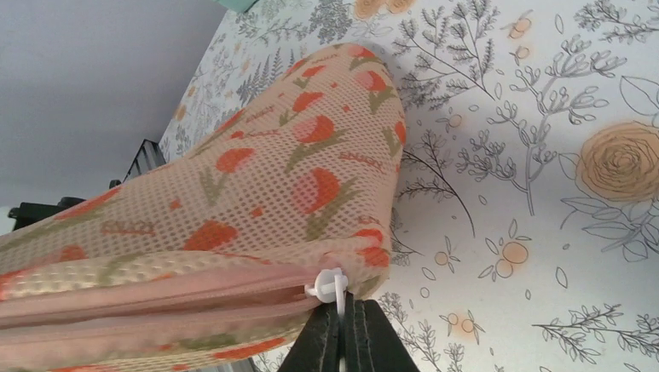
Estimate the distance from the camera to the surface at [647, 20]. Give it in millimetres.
175
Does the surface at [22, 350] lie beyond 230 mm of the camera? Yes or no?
No.
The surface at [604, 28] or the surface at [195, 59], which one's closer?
surface at [604, 28]
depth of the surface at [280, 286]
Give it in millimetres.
102
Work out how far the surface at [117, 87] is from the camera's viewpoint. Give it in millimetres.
637
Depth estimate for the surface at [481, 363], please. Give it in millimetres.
182
